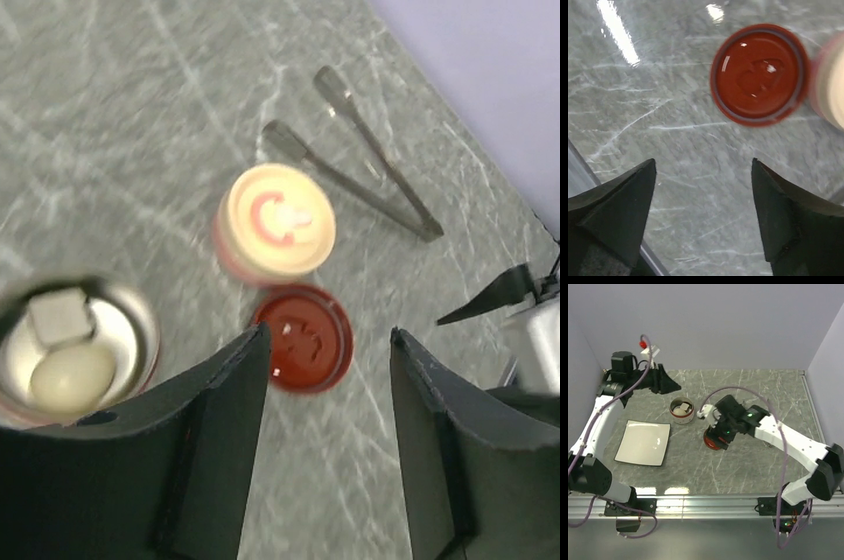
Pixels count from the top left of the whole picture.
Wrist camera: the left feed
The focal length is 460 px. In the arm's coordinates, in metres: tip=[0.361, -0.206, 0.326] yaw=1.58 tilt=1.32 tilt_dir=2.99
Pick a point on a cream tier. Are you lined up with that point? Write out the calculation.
Cream tier: at (239, 251)
Going straight down, the gripper lands at: (161, 419)
Error right in the image ≈ 0.035 m
Error up in the image ≈ 0.147 m
Image right, in the arm's axes = (cos(yaw), sin(yaw)) = (cos(1.58), sin(1.58)) = (-0.009, 1.000)
Image up, in the arm's axes = (-sin(yaw), cos(yaw)) = (-1.000, -0.009)
Move = error right * image right + error up * image up = 0.035 * (-0.009, 1.000) + 0.147 * (-1.000, -0.009) = (-0.147, 0.034) m
Target = tip + move = (0.361, -0.206) + (-0.147, 0.034) = (0.214, -0.172) m
Length of the move = sqrt((-0.147)^2 + 0.034^2) = 0.151 m
Lined up (within 0.02 m)? 0.151 >= 0.02, so no
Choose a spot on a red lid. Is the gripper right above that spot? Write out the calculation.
Red lid: at (314, 350)
Going straight down, the gripper lands at: (161, 419)
Error right in the image ≈ 0.142 m
Error up in the image ≈ 0.080 m
Image right, in the arm's axes = (cos(yaw), sin(yaw)) = (cos(1.58), sin(1.58)) = (-0.009, 1.000)
Image up, in the arm's axes = (-sin(yaw), cos(yaw)) = (-1.000, -0.009)
Move = error right * image right + error up * image up = 0.142 * (-0.009, 1.000) + 0.080 * (-1.000, -0.009) = (-0.081, 0.141) m
Target = tip + move = (0.361, -0.206) + (-0.081, 0.141) = (0.280, -0.065) m
Length of the move = sqrt((-0.081)^2 + 0.141^2) = 0.163 m
Lined up (within 0.02 m)? 0.163 >= 0.02, so no
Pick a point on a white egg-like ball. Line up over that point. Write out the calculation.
White egg-like ball: at (71, 379)
Going straight down, the gripper lands at: (161, 419)
Error right in the image ≈ -0.074 m
Error up in the image ≈ 0.018 m
Image right, in the arm's axes = (cos(yaw), sin(yaw)) = (cos(1.58), sin(1.58)) = (-0.009, 1.000)
Image up, in the arm's axes = (-sin(yaw), cos(yaw)) = (-1.000, -0.009)
Move = error right * image right + error up * image up = -0.074 * (-0.009, 1.000) + 0.018 * (-1.000, -0.009) = (-0.017, -0.074) m
Target = tip + move = (0.361, -0.206) + (-0.017, -0.074) = (0.344, -0.280) m
Length of the move = sqrt((-0.017)^2 + (-0.074)^2) = 0.076 m
Lined up before moving (within 0.02 m)? 0.076 >= 0.02, so no
